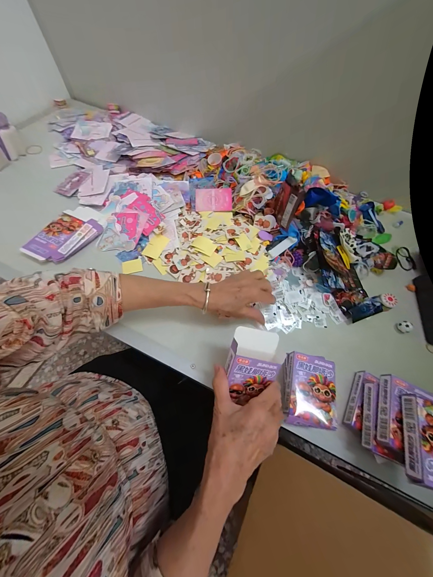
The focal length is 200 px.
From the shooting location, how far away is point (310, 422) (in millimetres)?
279

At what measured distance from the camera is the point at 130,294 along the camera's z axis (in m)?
0.295

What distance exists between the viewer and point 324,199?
0.414 metres

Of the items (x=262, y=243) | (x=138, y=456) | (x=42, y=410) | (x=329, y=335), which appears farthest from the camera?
(x=262, y=243)

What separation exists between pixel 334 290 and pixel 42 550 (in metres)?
0.501

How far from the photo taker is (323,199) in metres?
0.414

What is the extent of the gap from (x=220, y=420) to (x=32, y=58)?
2.929 feet

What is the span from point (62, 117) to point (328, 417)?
1.067 meters

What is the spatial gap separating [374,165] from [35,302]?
0.850 metres

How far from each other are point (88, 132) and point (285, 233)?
645mm

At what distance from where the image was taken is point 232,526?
10.27 inches

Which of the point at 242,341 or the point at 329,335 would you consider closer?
the point at 242,341

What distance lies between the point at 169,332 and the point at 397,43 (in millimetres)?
712

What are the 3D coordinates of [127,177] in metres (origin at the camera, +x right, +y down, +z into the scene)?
(-0.220, -0.276, 0.501)

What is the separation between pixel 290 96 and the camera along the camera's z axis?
46.2 cm

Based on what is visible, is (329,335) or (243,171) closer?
(329,335)

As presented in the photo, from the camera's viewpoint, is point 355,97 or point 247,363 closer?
point 247,363

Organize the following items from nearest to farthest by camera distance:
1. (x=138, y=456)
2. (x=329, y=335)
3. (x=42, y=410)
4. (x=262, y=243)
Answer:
(x=42, y=410) < (x=138, y=456) < (x=329, y=335) < (x=262, y=243)

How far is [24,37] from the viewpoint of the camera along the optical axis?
44.8cm

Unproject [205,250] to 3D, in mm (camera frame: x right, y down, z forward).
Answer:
(-23, -81, 428)

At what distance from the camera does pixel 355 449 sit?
302mm

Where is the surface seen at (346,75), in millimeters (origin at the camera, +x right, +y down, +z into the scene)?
(278, -457, 434)

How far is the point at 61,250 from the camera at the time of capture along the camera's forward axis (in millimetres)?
411
